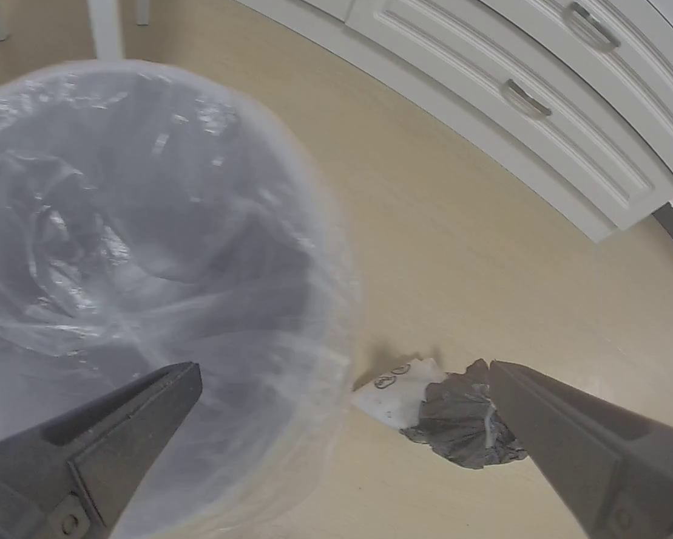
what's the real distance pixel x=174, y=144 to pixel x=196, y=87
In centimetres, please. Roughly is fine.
4 cm

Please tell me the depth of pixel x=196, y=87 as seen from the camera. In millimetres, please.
Looks like 152 mm.

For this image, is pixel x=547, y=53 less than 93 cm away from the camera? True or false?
True

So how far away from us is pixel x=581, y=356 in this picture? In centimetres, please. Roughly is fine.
That's 50 cm.

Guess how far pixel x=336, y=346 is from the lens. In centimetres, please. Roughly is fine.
Maybe 12 cm.

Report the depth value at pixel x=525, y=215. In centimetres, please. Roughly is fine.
I'd say 60 cm.

